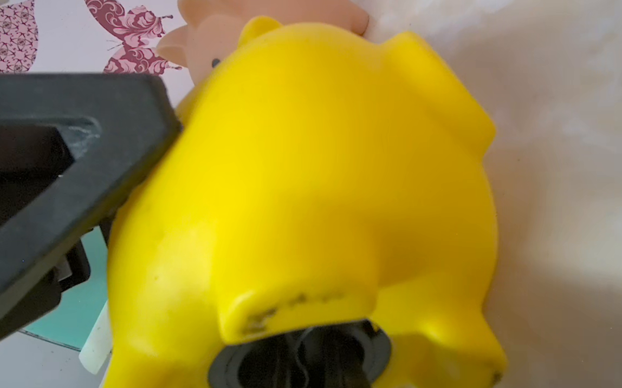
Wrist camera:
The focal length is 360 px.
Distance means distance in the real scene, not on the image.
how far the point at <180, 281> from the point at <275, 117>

3.5 cm.

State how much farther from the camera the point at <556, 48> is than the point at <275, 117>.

4.8 cm.

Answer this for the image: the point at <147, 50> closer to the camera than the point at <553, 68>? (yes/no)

No.

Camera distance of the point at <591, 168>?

10.1 cm.

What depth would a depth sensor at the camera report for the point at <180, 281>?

7.1 cm.

